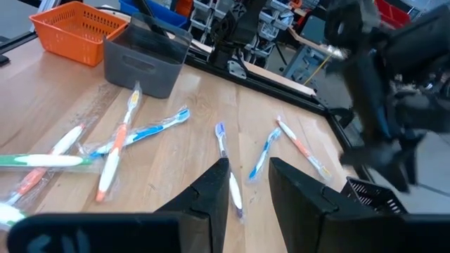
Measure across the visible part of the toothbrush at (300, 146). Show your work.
Actual size ≈ 17.9 cm
Edge pixels: (276, 119), (330, 179)
Size in the image = √((330 - 276)² + (179 - 119)²) = 81 px
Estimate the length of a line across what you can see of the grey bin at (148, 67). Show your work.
Actual size ≈ 12.9 cm
Edge pixels: (104, 40), (180, 68)
Size in the image = √((180 - 104)² + (68 - 40)²) = 81 px
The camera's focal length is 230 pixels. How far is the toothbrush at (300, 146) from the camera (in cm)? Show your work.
Distance from the camera = focal length · actual size / size in the image = 230 · 17.9 / 81 = 50.8 cm
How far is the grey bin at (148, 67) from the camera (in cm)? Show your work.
Distance from the camera = focal length · actual size / size in the image = 230 · 12.9 / 81 = 36.6 cm
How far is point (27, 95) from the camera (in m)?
0.324
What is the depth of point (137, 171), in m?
0.304
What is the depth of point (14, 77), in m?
0.338
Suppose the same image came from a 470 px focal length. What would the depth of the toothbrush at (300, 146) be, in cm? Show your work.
Distance from the camera = focal length · actual size / size in the image = 470 · 17.9 / 81 = 103.9 cm
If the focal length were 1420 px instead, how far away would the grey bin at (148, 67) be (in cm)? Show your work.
Distance from the camera = focal length · actual size / size in the image = 1420 · 12.9 / 81 = 226.1 cm
